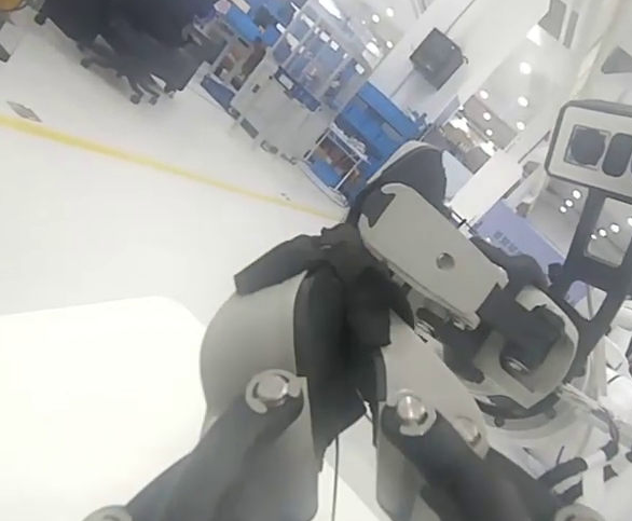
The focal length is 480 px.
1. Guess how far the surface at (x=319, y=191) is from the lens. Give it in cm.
688.0 centimeters
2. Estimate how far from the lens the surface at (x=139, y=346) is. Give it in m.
0.667 meters
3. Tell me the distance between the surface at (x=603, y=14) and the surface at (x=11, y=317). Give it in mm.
11253 millimeters
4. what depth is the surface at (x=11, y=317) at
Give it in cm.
56.0 centimeters
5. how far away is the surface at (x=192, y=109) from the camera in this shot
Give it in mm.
5408 millimeters
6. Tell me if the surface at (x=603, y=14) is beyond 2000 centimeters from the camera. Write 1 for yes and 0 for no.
0
